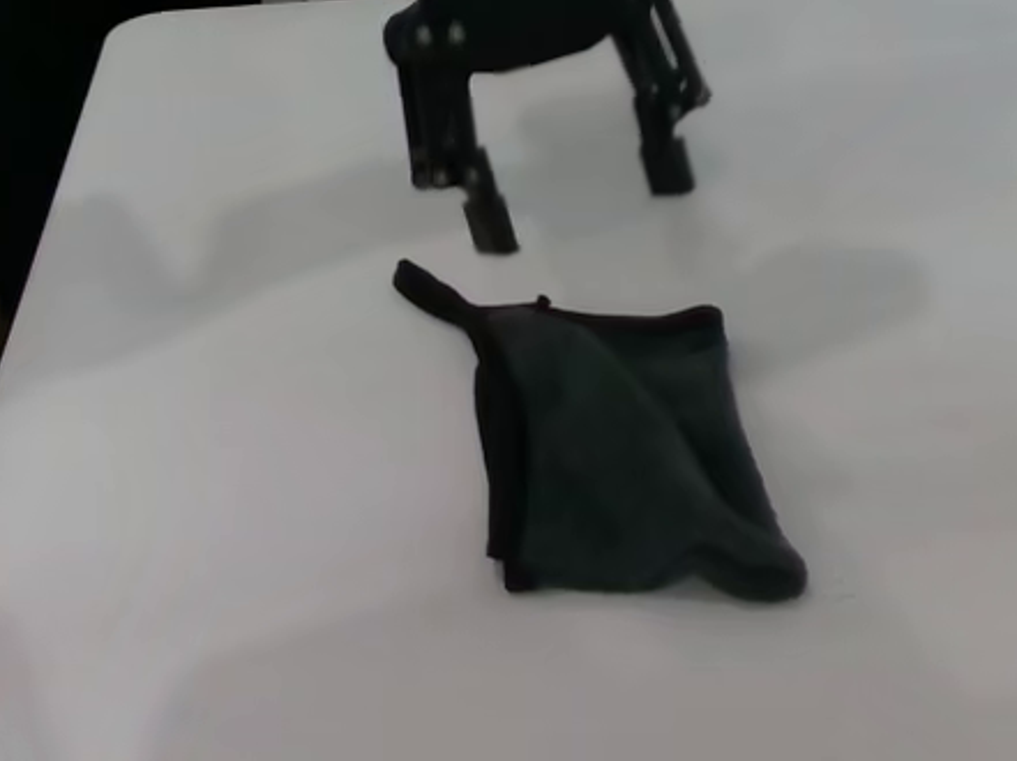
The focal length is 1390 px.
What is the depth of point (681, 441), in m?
0.413
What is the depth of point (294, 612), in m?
0.394
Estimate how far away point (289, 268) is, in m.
0.528
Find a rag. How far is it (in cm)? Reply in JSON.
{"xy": [612, 450], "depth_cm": 41.3}
